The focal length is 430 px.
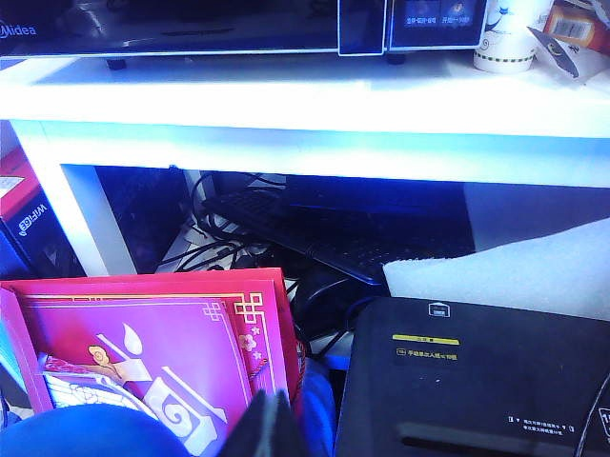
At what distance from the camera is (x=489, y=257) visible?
457 mm

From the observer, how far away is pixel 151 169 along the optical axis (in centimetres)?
79.8

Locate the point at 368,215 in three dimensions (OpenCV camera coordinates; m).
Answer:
(0.101, -0.020, 0.755)

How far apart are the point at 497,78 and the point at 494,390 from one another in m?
0.279

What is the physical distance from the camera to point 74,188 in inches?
20.93

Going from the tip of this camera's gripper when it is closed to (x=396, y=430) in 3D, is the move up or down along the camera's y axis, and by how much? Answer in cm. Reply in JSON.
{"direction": "down", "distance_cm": 13.5}

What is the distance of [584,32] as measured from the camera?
37.7 cm

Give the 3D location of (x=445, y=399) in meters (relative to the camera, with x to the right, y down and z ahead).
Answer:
(0.119, 0.152, 0.383)

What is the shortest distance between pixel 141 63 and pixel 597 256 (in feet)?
1.690

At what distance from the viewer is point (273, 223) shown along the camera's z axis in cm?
78.6

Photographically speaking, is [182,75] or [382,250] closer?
[182,75]

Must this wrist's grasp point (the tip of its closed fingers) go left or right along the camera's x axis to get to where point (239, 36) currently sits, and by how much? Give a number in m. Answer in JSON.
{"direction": "left", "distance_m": 0.053}

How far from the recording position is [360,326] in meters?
0.473

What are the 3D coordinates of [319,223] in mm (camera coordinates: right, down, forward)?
(16, -7, 760)

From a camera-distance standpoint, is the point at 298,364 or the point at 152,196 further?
the point at 152,196

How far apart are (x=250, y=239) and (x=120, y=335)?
34.7 centimetres

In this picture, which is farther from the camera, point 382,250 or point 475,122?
point 382,250

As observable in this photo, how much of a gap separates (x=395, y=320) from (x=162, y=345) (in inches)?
10.40

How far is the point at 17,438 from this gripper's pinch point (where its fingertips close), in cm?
31.0

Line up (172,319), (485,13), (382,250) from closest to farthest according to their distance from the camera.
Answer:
(485,13), (172,319), (382,250)

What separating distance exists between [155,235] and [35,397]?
32.6cm

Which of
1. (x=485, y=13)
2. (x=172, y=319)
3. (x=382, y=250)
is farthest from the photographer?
(x=382, y=250)

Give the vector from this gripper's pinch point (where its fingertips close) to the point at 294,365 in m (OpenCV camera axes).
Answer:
(-0.010, 0.123, 0.408)

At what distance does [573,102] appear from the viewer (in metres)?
0.356

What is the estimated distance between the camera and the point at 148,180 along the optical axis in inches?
30.77

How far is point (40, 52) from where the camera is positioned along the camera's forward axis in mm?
392

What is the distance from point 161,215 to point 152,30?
50.2 centimetres
